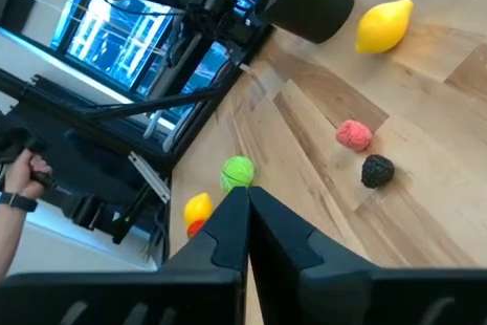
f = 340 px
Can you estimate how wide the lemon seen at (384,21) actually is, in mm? 45 millimeters.
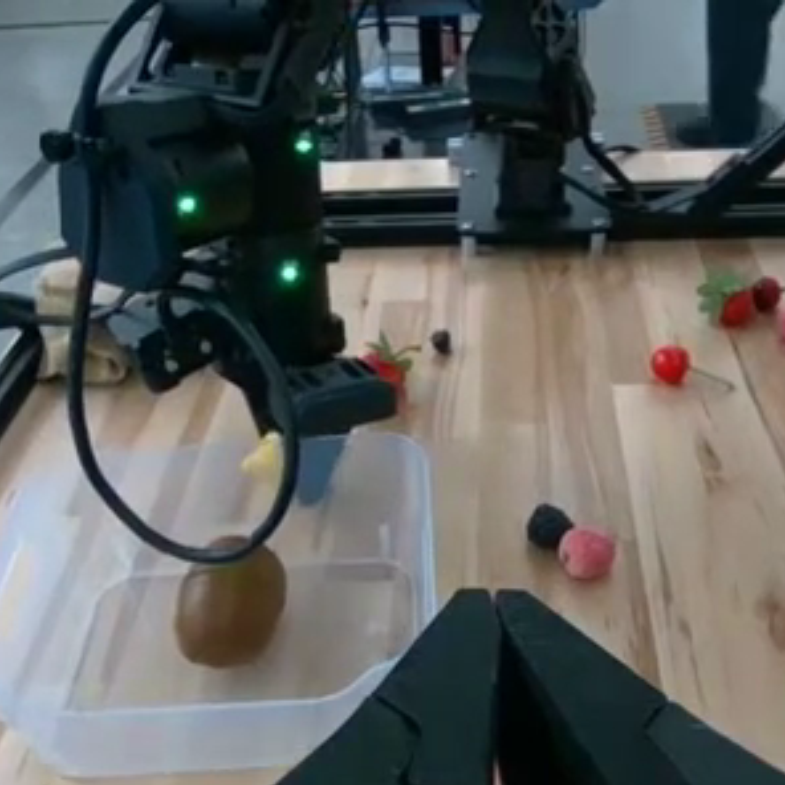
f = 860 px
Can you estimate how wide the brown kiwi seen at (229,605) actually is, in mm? 52 millimeters.
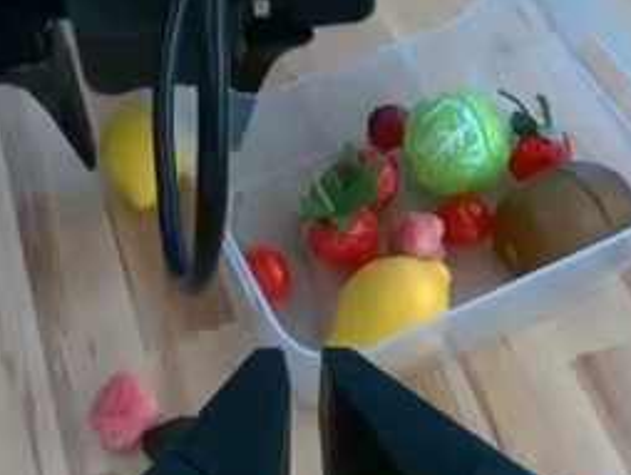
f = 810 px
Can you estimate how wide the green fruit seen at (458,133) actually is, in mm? 49 millimeters.
